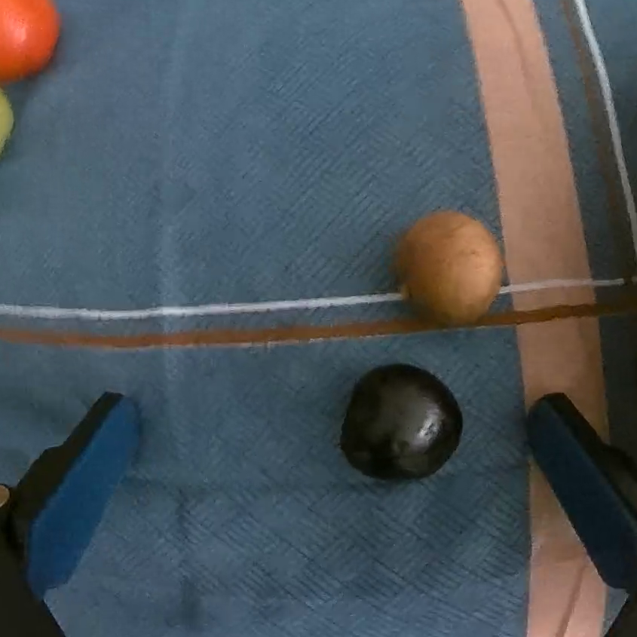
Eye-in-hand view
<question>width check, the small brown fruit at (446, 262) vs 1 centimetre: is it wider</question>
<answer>yes</answer>
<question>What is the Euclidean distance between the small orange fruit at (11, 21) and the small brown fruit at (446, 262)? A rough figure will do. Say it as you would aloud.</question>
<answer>sixteen centimetres</answer>
